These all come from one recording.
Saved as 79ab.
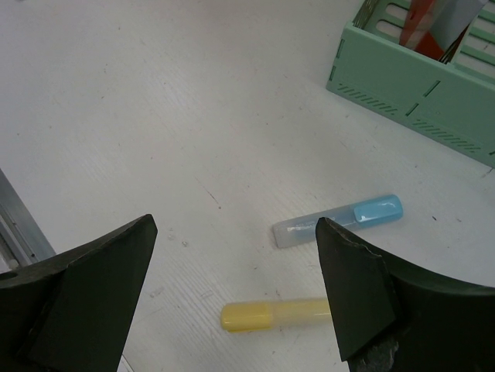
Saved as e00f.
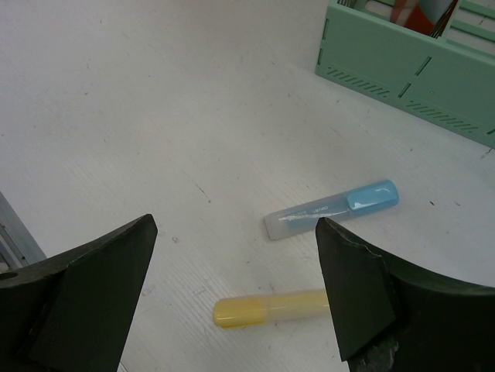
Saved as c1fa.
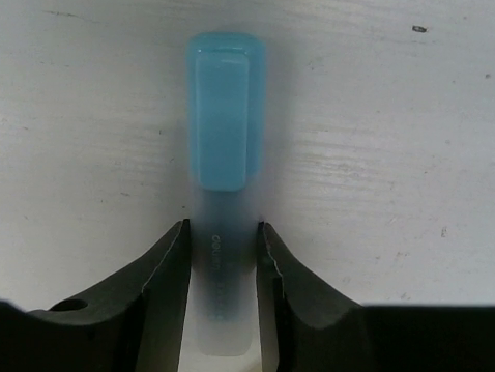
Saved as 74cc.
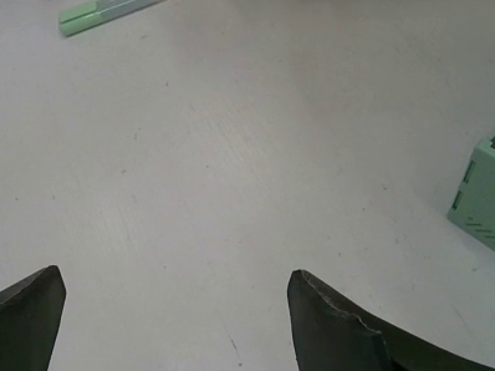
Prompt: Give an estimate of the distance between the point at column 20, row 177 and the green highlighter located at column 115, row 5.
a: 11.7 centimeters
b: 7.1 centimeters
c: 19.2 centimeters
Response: c: 19.2 centimeters

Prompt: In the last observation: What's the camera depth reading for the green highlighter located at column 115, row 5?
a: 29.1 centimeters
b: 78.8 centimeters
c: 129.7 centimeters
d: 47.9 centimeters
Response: d: 47.9 centimeters

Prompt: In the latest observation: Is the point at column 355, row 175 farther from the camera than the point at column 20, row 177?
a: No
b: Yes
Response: a: No

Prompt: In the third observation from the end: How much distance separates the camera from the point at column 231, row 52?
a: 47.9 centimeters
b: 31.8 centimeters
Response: b: 31.8 centimeters

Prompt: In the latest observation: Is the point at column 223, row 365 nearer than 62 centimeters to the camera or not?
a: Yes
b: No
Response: a: Yes

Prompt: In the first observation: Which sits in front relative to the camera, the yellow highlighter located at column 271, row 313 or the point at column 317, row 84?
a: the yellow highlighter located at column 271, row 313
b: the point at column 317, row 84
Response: a: the yellow highlighter located at column 271, row 313

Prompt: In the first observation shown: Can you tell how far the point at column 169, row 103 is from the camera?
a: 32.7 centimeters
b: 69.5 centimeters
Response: a: 32.7 centimeters

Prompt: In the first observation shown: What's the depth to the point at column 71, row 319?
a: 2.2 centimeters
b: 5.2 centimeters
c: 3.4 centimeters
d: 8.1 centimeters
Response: d: 8.1 centimeters

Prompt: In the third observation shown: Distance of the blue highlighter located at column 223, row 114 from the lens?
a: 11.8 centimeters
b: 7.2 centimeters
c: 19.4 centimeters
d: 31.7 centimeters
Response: a: 11.8 centimeters

